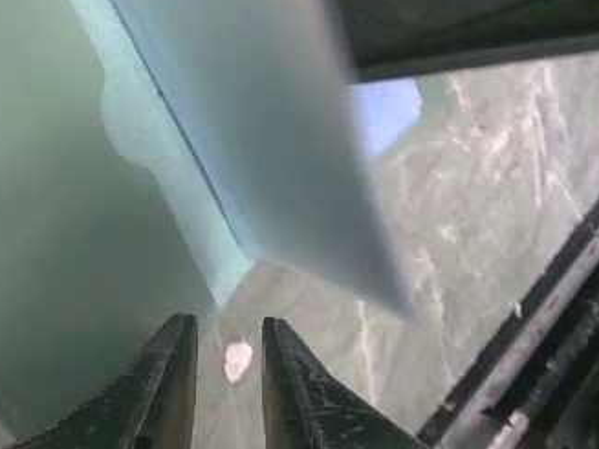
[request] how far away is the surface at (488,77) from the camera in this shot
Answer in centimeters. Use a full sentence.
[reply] From where the picture was taken, the surface at (488,77) is about 25 cm away.
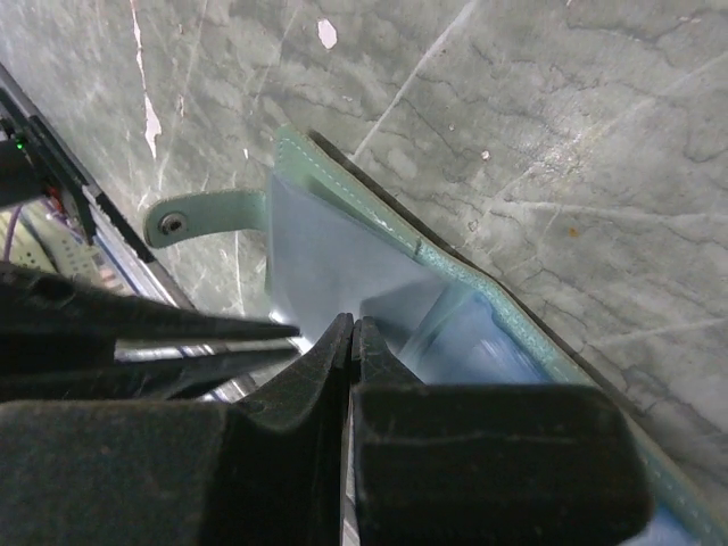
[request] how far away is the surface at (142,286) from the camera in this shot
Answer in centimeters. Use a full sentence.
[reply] From where the picture was taken, the surface at (142,286) is about 40 cm away.
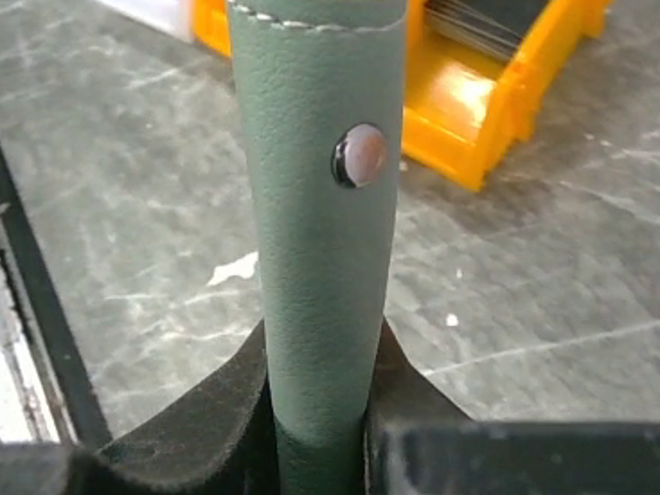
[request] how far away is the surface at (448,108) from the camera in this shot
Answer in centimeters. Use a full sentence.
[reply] From where the picture was taken, the surface at (448,108) is about 47 cm away.
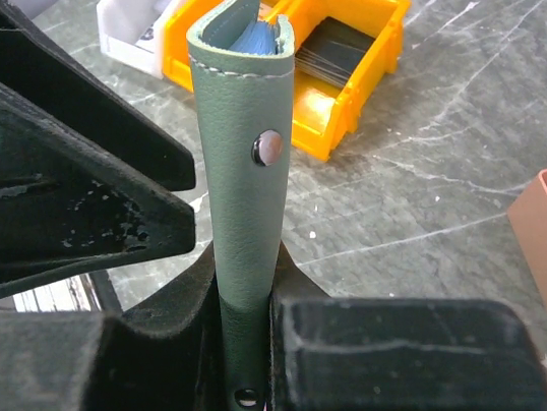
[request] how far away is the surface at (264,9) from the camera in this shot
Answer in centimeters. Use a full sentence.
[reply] From where the picture was taken, the surface at (264,9) is about 52 cm away.
